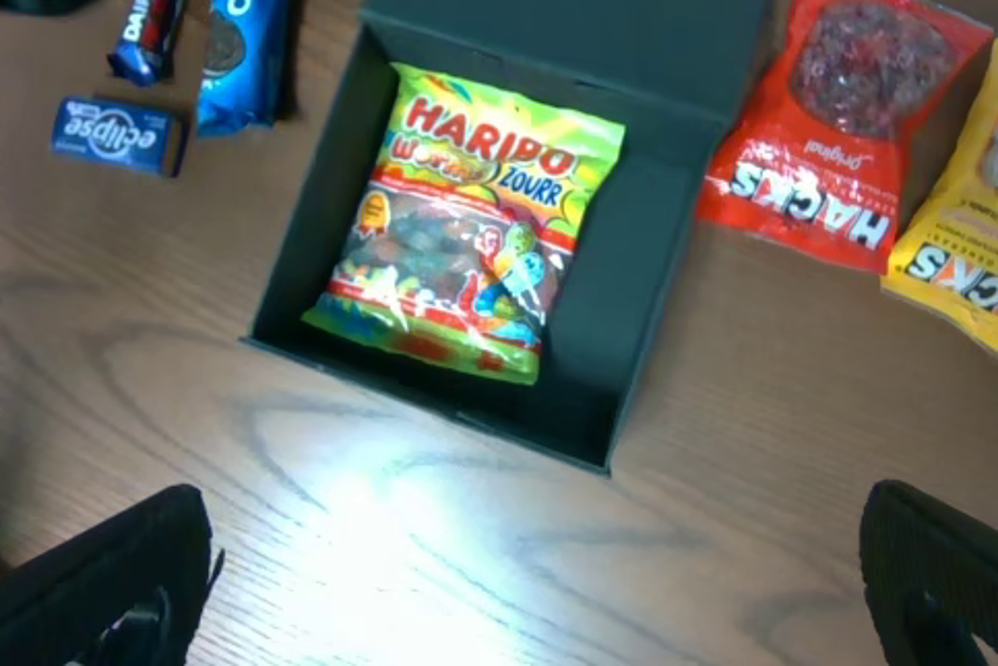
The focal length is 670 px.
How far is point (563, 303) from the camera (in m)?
0.403
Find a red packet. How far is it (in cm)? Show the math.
Location: (808, 168)
Opposite edges: (761, 84), (908, 151)
Size in pixels = √((908 - 761)² + (151 - 84)²) = 162 px
Physical size ≈ 8.8 cm
Depth = focal length · physical size / size in pixels = 670 · 8.8 / 162 = 36.4 cm
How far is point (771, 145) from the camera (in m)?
0.378
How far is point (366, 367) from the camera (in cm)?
38.7
